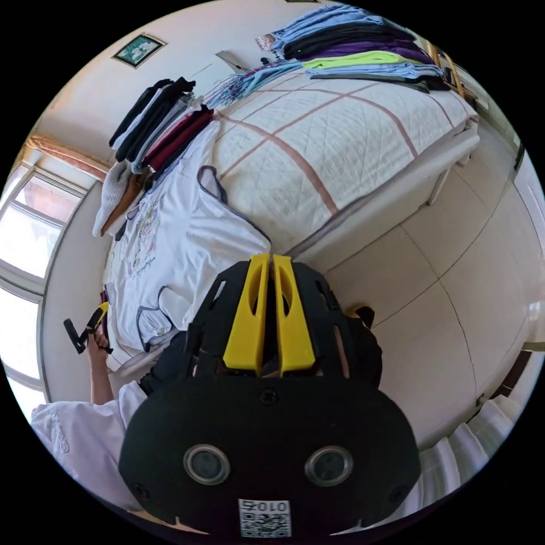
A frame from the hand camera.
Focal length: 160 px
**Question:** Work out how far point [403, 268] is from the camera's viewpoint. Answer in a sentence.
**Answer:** In camera coordinates, point [403, 268] has a depth of 0.512 m.

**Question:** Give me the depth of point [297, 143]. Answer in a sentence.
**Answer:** Looking through the camera, point [297, 143] is about 0.171 m away.

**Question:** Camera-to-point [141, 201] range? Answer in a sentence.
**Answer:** The depth of point [141, 201] is 0.478 m.

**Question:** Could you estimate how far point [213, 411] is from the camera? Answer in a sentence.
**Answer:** From the lens, point [213, 411] is about 0.039 m away.

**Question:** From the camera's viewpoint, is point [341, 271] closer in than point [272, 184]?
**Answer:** nope

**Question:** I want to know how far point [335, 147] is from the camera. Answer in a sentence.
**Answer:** Seen from the camera, point [335, 147] lies at a depth of 0.155 m.

